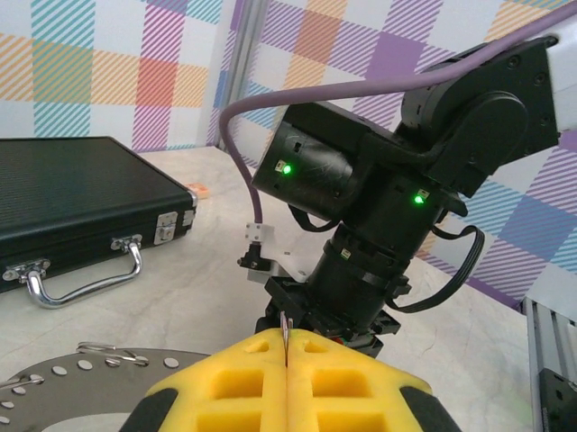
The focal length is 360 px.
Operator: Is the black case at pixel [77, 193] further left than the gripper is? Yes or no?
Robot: yes
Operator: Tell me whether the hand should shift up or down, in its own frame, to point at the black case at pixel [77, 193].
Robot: down
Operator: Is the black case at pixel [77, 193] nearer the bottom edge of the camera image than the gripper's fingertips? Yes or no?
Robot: no
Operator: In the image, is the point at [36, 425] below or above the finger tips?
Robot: below
